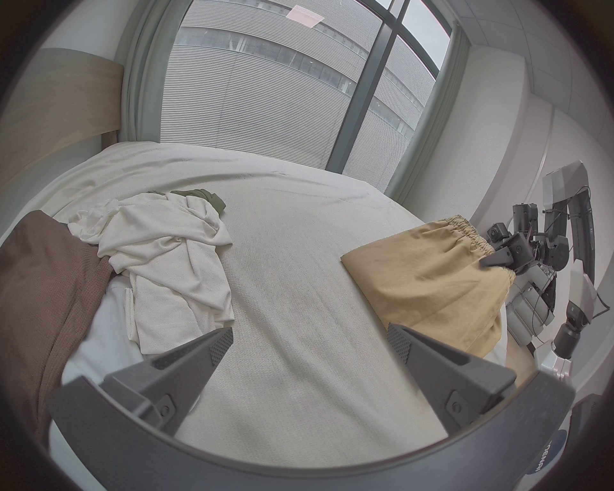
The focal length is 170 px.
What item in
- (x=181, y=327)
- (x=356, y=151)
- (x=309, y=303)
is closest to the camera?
(x=181, y=327)

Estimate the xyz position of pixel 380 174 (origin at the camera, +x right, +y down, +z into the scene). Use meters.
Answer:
(0.763, -0.747, 1.558)

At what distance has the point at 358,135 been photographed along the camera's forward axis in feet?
3.980

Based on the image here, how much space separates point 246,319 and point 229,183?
0.388 m

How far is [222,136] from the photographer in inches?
35.02

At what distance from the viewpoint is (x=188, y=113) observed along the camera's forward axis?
2.304 feet

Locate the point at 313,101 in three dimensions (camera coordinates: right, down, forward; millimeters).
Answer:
(52, -1081, 991)

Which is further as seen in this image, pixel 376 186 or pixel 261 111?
pixel 376 186

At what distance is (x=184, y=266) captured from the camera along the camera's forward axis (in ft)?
0.479

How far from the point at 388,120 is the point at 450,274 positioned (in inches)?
64.42

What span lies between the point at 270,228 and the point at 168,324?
0.245 metres

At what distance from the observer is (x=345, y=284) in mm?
268

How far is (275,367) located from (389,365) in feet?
0.472

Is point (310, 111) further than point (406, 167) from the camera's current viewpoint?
No

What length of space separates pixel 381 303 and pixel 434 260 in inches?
4.50

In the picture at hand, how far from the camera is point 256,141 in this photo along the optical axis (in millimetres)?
1011

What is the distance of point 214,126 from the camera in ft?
2.719

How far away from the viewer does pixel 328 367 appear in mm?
154

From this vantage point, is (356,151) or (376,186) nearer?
(356,151)

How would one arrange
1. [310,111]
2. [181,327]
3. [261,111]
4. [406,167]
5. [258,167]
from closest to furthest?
[181,327]
[258,167]
[261,111]
[310,111]
[406,167]

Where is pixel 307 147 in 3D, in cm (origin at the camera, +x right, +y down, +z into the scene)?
(0.7, -79.0, 121.0)

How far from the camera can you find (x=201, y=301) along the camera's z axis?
0.451ft

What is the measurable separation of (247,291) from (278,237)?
0.448 ft
